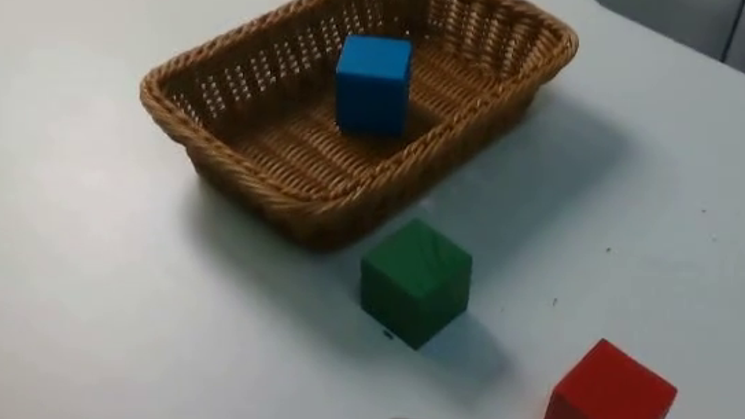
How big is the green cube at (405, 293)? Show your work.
Physical size: about 6.9 cm
Opposite edges: (381, 324), (448, 240)
Apparent size = sqrt((448 - 381)^2 + (324 - 240)^2) = 107 px
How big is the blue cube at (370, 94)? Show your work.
Physical size: about 7.2 cm
Opposite edges: (368, 133), (375, 37)
Apparent size = sqrt((375 - 368)^2 + (133 - 37)^2) = 96 px
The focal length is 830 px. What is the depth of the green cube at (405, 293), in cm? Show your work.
Distance = focal length * physical size / apparent size = 830 * 6.9 / 107 = 53.5 cm
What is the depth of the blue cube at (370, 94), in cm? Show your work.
Distance = focal length * physical size / apparent size = 830 * 7.2 / 96 = 62.2 cm
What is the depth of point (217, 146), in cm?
54.5
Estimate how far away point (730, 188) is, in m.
0.644
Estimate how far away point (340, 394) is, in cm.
50.1
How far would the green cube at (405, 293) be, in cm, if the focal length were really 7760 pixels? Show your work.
Distance = focal length * physical size / apparent size = 7760 * 6.9 / 107 = 500.4 cm
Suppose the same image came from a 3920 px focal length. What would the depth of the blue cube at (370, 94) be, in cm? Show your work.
Distance = focal length * physical size / apparent size = 3920 * 7.2 / 96 = 294.0 cm
